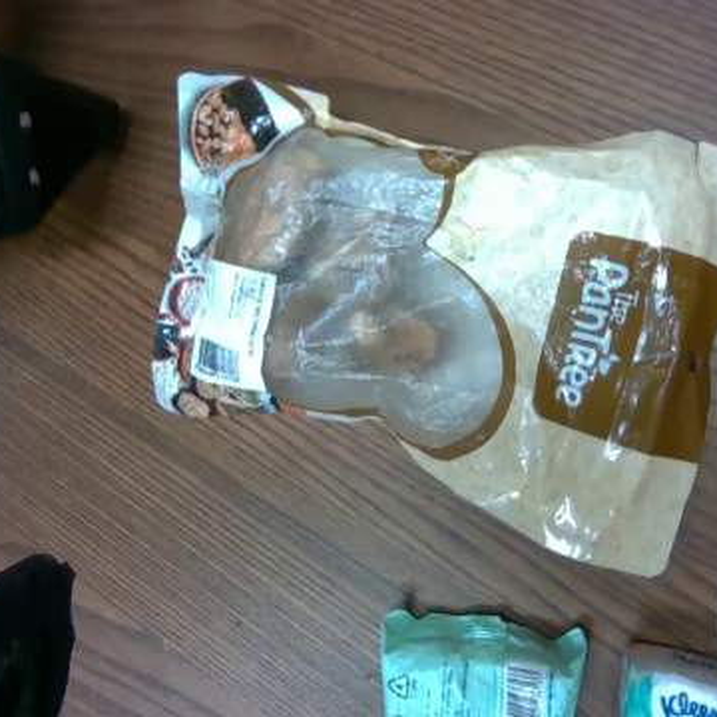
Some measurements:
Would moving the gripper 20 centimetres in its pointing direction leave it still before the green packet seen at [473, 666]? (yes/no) no
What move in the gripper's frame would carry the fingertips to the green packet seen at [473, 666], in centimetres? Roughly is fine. 2 centimetres to the right; 14 centimetres down; 10 centimetres forward
